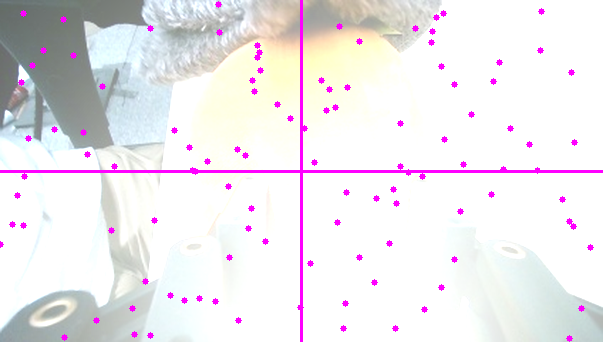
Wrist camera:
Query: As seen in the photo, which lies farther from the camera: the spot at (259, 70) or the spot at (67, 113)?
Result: the spot at (67, 113)
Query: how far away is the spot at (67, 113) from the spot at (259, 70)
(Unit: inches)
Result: 17.8 inches
